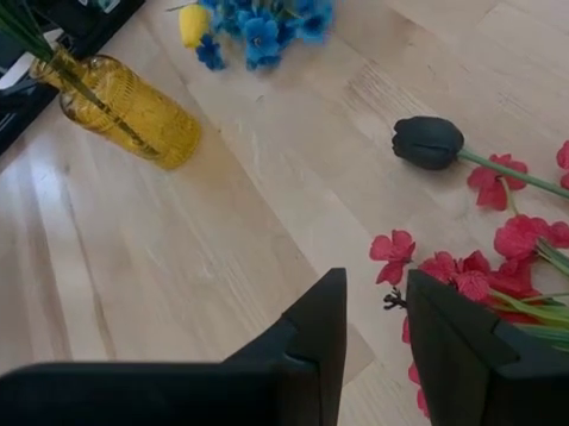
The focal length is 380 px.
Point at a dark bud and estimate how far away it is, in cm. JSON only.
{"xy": [427, 141], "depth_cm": 24.2}
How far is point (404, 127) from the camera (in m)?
0.254
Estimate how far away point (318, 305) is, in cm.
7.8
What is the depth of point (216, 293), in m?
0.305
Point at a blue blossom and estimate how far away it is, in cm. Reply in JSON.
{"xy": [207, 51], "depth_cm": 39.7}
